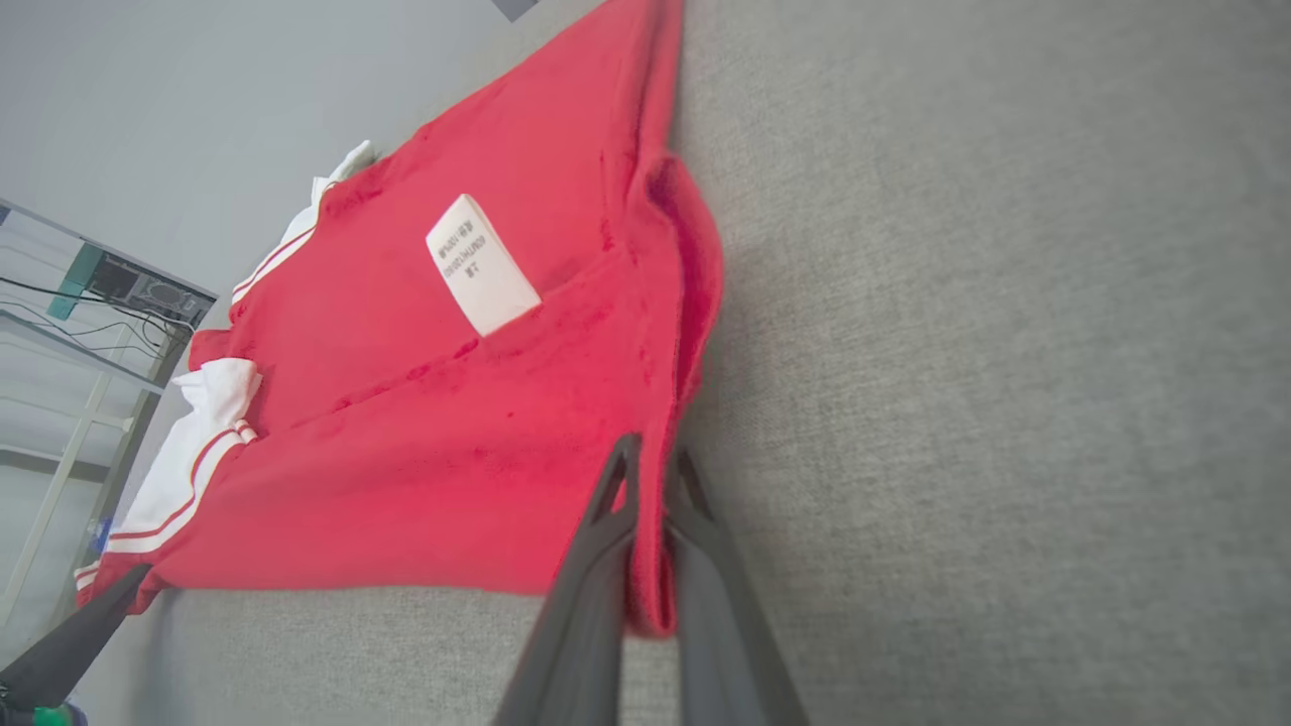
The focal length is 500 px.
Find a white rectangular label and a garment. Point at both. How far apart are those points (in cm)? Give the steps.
White rectangular label: pixel (490, 288), depth ≈ 13.5 cm
Garment: pixel (409, 480), depth ≈ 15.7 cm
Gap in the image plane ≈ 6.6 cm
Depth gap = 15.7 − 13.5 = 2.2 cm
Distance = √(gap in the image plane² + depth gap²) = √(6.6² + 2.2²) = 7.0 cm
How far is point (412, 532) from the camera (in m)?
0.149
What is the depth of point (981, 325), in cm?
8.8
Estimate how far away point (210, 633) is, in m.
0.223
